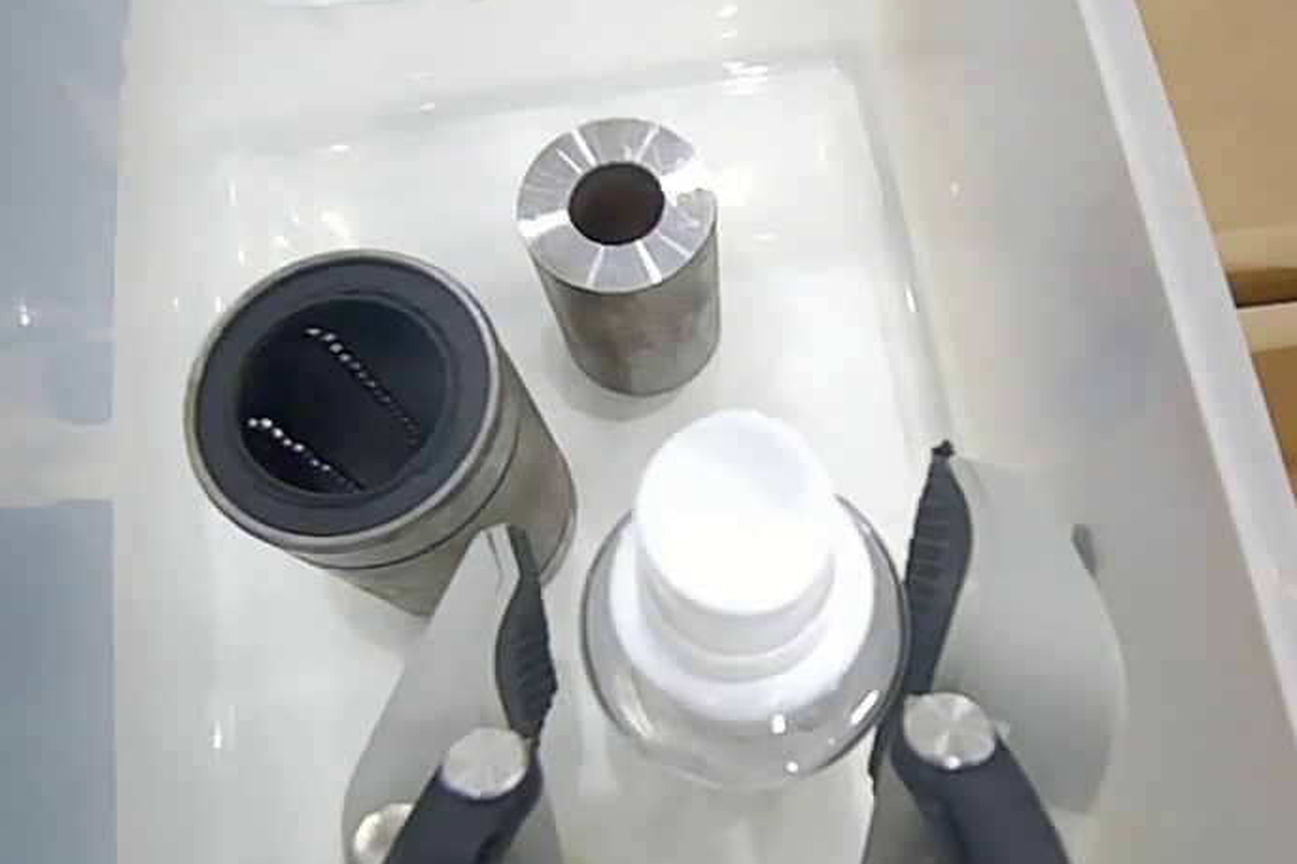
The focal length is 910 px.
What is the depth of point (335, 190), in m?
0.229
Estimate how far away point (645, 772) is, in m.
0.195
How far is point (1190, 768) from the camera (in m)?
0.127
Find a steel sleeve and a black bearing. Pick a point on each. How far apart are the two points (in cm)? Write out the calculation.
Steel sleeve: pixel (628, 275), depth: about 16.7 cm
Black bearing: pixel (367, 424), depth: about 17.5 cm
Gap across the image: about 5.8 cm
Depth gap = 17.5 - 16.7 = 0.8 cm
Straight-line distance = sqrt(gap across the image^2 + depth gap^2) = sqrt(5.8^2 + 0.8^2) = 5.9 cm
